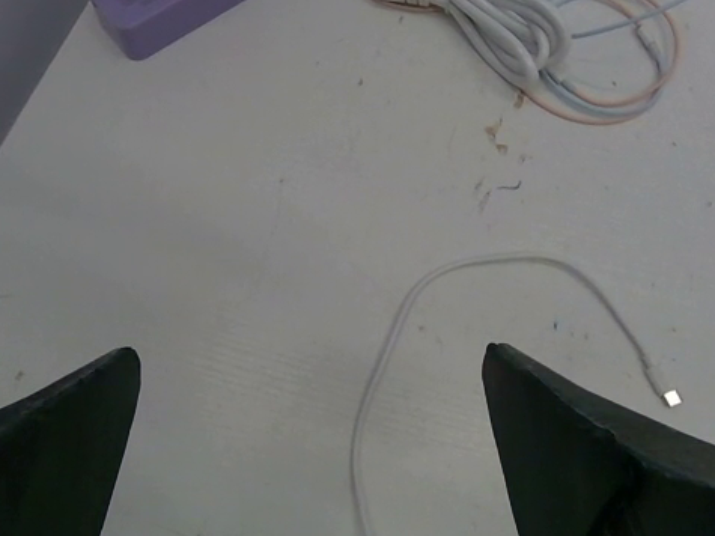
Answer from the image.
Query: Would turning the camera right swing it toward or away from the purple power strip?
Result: Away from
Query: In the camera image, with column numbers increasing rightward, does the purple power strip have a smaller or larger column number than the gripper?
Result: Smaller
